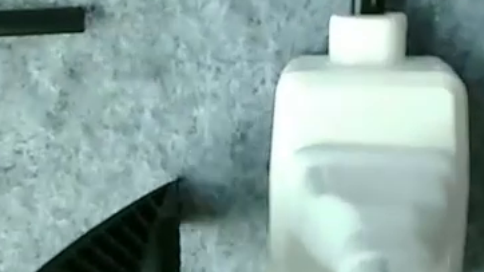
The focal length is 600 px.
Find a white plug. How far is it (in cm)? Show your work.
Position in the image: (368, 164)
Endpoints: (270, 186), (467, 191)
Span in the image = √((467 - 270)² + (191 - 186)²) = 197 px
True span ≈ 3.0 cm
Depth = focal length · true span / span in the image = 600 · 3.0 / 197 = 9.1 cm
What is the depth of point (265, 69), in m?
0.105
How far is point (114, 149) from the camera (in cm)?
11.7
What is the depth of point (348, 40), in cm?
9.5
